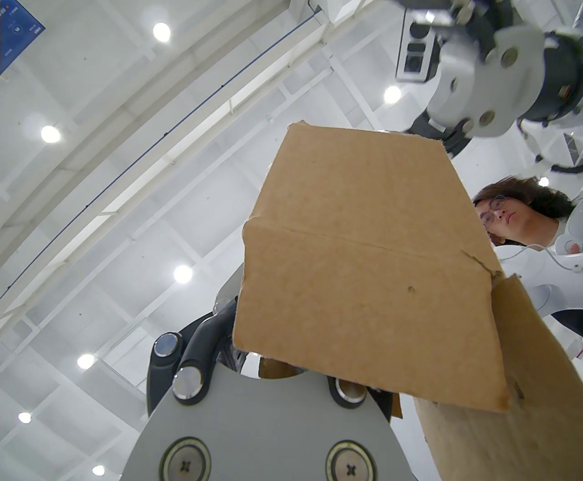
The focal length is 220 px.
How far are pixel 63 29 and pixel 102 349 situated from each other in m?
4.601

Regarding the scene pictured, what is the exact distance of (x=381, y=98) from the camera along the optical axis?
3.049 m

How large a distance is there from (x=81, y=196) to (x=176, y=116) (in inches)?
67.75

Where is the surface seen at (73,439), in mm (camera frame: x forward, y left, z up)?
(3530, 3663, -3711)

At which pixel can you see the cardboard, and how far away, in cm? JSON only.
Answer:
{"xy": [365, 282], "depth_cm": 6.5}

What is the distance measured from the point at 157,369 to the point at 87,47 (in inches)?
157.44

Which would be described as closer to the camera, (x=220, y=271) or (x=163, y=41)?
(x=163, y=41)

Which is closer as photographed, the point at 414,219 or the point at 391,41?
the point at 414,219

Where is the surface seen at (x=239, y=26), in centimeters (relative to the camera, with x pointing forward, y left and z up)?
(268.4, 48.5, 271.9)

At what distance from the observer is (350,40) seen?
2.866 meters

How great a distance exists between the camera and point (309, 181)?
8.4cm

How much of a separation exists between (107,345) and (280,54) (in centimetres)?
507.3

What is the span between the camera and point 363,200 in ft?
0.256

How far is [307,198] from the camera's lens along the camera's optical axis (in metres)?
0.079

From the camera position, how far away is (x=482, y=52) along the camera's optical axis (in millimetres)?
114

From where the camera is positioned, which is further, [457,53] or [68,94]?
[68,94]

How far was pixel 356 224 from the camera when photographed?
0.072 metres

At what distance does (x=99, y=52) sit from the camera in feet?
8.022
